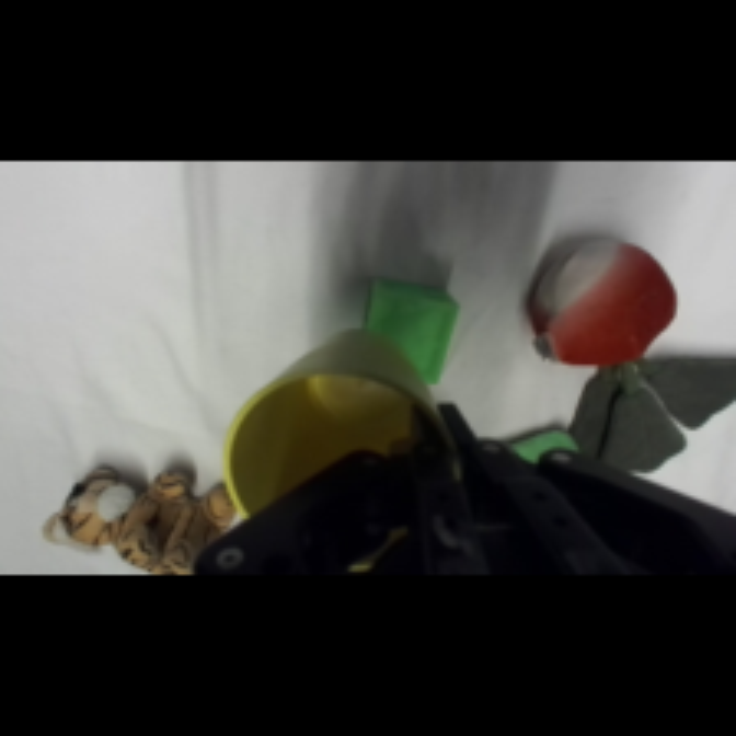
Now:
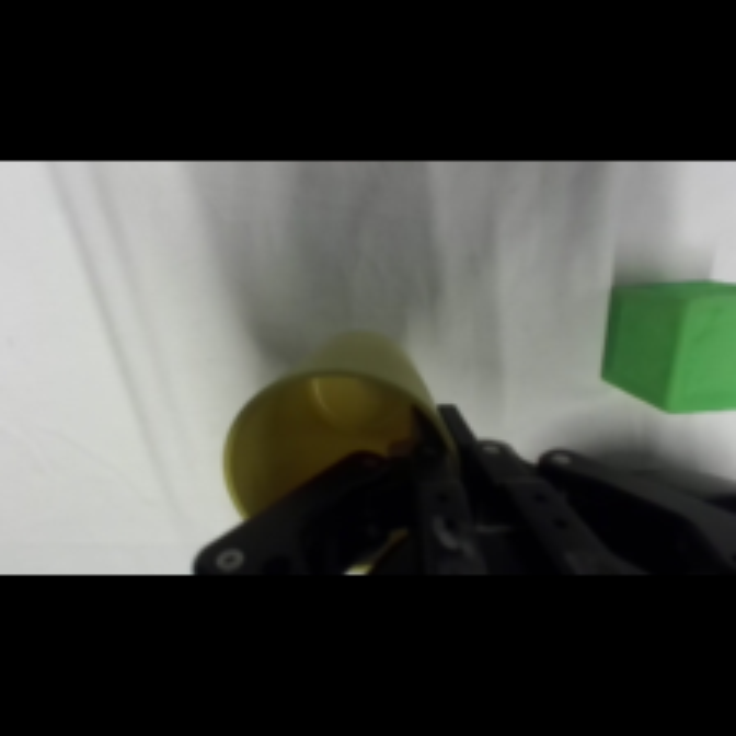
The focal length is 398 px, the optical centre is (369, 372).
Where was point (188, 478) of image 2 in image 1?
[46, 343]
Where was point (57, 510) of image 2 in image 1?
out of view
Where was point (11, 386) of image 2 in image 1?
out of view
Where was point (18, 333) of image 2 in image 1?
out of view
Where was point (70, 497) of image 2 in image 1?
out of view
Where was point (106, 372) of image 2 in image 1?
out of view
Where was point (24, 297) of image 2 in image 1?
out of view
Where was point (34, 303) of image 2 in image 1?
out of view
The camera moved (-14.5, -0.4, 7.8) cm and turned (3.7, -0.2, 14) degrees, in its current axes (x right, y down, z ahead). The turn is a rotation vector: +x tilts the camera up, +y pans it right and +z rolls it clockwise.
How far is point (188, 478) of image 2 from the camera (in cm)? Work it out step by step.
In image 1: (46, 343)
Lens distortion: small
With the camera's turn undone = (46, 343) rotated by (-3.7, 0.2, -14) degrees = (53, 447)
Disparity in x = 53 - 188 = -135 px
Pixels from centre = 53 - 369 = -316 px
Depth = (focal length * move right - pixels from centre * move ahead) / disparity = (398 * (-14.5) - (-316) * 7.8) / (-135) = (-5771 - (-2464.8)) / (-135) = -3306.2 / (-135) = 24.5 cm
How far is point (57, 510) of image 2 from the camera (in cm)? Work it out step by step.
In image 1: out of view, so can't triangulate
Estimated depth ≈ 24.6 cm
